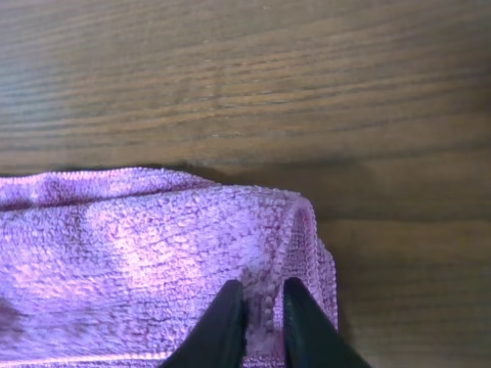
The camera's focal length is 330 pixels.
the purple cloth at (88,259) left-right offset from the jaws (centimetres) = left 8
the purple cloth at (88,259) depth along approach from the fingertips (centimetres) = 5
